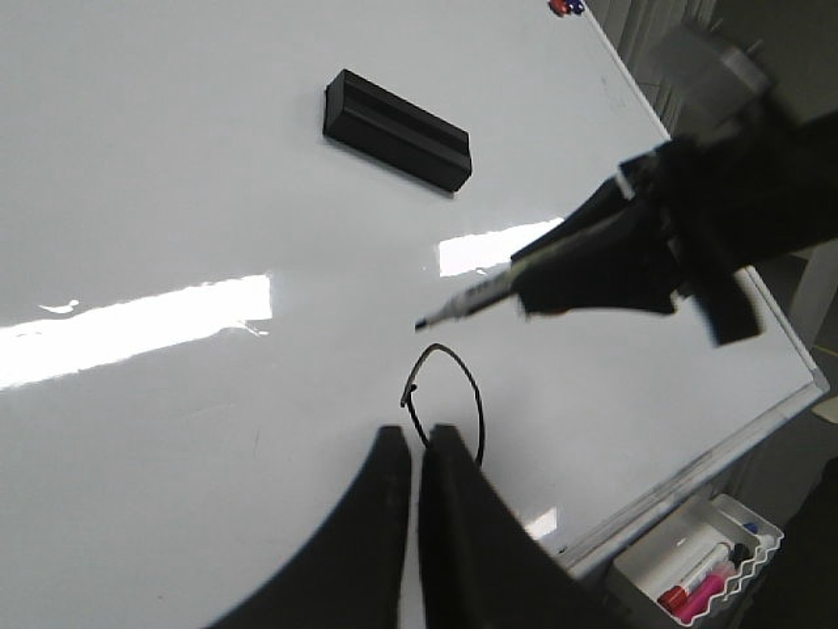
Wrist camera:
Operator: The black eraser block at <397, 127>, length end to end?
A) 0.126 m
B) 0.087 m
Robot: A
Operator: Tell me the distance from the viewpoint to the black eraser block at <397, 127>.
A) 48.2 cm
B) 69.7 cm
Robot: A
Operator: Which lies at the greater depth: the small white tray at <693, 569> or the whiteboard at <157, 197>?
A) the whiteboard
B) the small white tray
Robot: B
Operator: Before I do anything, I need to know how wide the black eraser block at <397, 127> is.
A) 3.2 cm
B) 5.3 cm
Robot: B
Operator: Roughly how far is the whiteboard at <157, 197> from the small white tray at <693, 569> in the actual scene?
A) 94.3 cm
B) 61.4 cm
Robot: B
